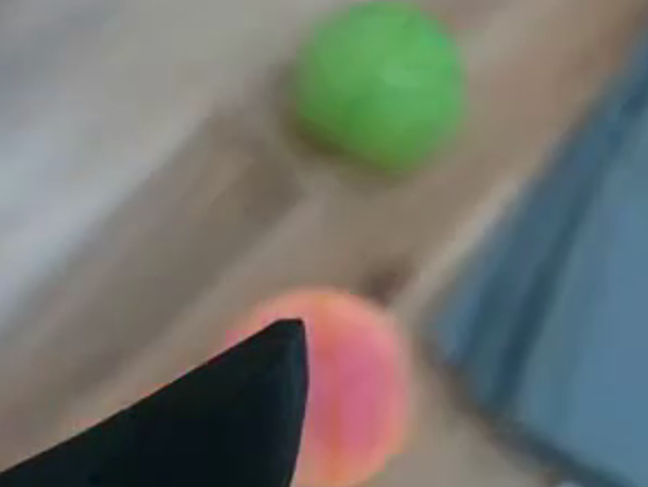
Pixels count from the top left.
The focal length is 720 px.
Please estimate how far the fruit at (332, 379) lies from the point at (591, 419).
9.3 cm

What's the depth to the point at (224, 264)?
22.0 cm

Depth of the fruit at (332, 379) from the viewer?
17.8 cm

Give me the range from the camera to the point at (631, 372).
22.8 cm

